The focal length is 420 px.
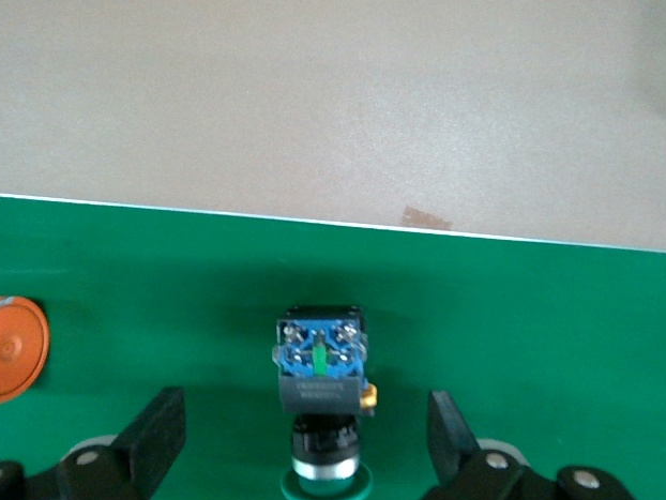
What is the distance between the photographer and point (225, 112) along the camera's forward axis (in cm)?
25.6

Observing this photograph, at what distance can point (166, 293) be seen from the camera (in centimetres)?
19.2

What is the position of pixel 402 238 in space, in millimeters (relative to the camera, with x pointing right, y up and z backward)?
(30, 5, -181)

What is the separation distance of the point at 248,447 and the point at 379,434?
62 mm

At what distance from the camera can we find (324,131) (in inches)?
9.90

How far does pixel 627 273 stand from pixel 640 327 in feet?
0.079

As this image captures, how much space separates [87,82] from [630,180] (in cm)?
33.7

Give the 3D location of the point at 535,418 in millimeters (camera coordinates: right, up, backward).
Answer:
(90, -75, -182)

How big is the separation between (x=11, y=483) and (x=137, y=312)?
10.2cm

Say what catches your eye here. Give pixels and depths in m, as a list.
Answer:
- green-capped button [321,393]: 0.156 m

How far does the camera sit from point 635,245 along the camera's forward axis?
0.788 feet

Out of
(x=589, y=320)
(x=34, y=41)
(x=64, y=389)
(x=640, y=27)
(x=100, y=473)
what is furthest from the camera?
(x=34, y=41)

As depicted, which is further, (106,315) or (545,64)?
(545,64)

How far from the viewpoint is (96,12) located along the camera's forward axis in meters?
0.258

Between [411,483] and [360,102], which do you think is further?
[360,102]

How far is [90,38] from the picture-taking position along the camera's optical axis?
0.852 feet

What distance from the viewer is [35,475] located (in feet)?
0.352

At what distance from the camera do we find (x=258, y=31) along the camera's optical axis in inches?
9.86
